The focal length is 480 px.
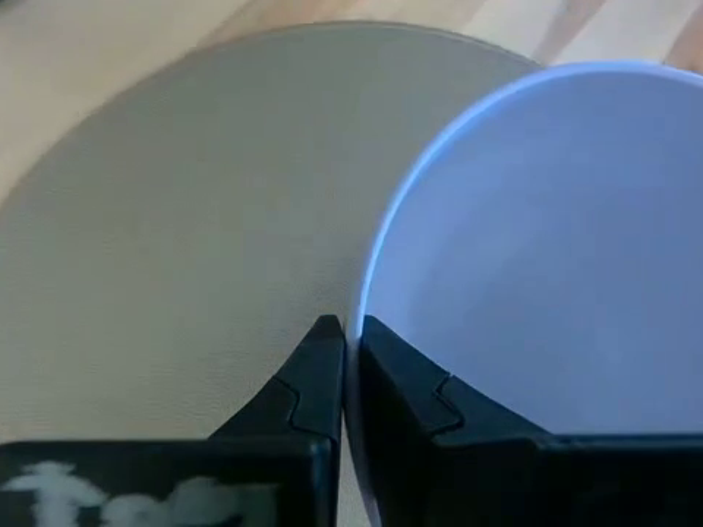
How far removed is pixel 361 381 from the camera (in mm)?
94

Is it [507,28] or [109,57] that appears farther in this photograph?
[507,28]

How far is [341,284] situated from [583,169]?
0.095 metres

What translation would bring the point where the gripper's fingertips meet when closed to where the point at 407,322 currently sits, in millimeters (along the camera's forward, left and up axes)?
(20, -14, 2)

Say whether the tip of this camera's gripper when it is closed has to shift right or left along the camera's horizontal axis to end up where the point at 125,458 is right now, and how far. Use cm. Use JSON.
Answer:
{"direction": "left", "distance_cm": 1.7}

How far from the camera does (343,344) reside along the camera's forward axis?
3.55 inches

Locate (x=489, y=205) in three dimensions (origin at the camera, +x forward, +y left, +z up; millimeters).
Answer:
(129, -36, 15)

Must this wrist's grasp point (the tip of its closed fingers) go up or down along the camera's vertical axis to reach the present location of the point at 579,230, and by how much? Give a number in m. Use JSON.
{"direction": "up", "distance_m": 0.027}

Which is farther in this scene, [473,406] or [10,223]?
[10,223]

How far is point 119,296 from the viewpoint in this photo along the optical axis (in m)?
0.165

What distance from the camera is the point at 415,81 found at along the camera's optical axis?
22.5 cm

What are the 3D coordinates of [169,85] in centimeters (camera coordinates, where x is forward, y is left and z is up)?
(18.8, 7.5, 7.3)

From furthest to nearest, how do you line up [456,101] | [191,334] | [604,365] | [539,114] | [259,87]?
[456,101] → [259,87] → [191,334] → [604,365] → [539,114]

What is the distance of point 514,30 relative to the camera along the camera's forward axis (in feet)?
0.826

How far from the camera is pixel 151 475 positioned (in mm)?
33

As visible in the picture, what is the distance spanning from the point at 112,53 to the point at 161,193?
0.064 metres

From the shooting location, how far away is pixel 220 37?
200 millimetres

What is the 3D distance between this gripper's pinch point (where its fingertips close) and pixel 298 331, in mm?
76

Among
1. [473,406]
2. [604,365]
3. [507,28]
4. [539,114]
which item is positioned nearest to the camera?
[473,406]

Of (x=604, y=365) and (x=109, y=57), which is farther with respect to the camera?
(x=109, y=57)

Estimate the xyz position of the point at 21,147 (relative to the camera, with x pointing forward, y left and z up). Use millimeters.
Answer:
(166, 123, 43)

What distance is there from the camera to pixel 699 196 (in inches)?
5.35

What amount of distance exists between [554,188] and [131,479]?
125 mm

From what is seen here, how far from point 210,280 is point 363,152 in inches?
3.38

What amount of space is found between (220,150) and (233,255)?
4.4cm

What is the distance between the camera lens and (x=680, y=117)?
128mm

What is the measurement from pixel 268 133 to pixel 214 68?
0.121 feet
